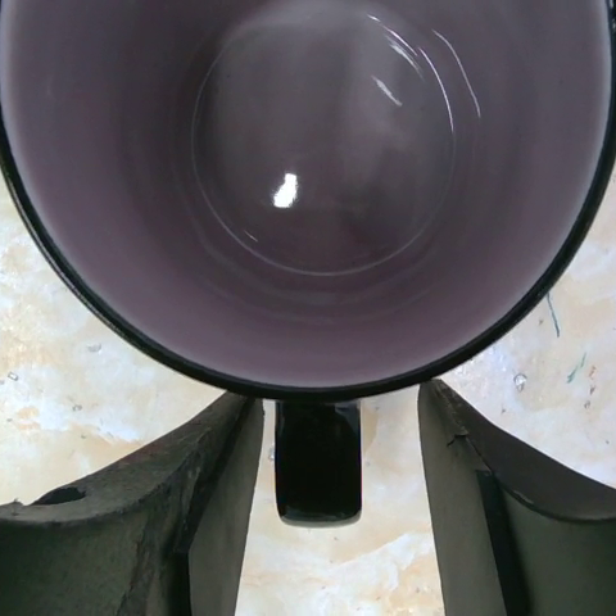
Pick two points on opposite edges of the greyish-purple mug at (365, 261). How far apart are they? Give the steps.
Actual size: about 7.5 cm
Endpoints: (49, 261), (569, 261)
Apparent size = 569 - 49 = 520 px
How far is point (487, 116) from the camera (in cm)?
12.7
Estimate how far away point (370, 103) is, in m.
0.16
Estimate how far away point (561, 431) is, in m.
0.19
